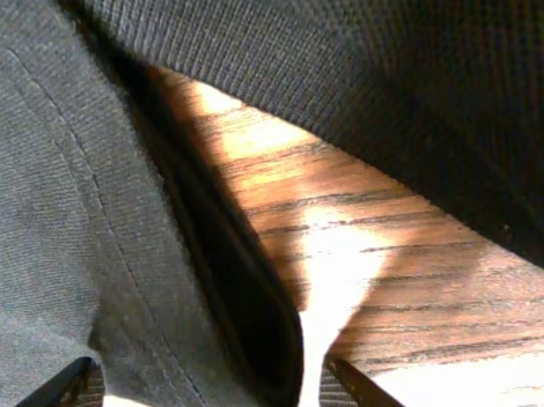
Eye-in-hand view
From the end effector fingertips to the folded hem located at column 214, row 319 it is 3 cm.
